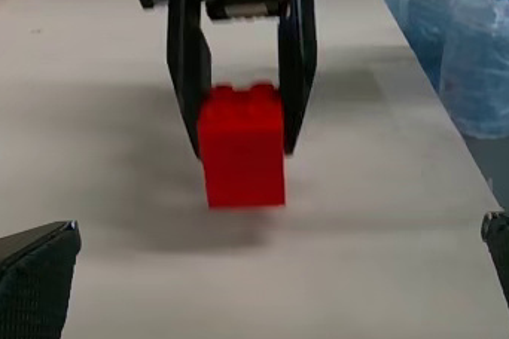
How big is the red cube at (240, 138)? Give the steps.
True size ≈ 4.7 cm
Edges: (240, 90), (242, 207)
Size in the image = √((242 - 240)² + (207 - 90)²) = 117 px
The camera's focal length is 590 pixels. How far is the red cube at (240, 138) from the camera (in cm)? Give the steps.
Depth = focal length × true size / size in the image = 590 × 4.7 / 117 = 23.7 cm
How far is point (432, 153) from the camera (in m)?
0.291
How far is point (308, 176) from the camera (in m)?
0.278
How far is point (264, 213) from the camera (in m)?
0.255
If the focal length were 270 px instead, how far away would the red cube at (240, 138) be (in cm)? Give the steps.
Depth = focal length × true size / size in the image = 270 × 4.7 / 117 = 10.8 cm
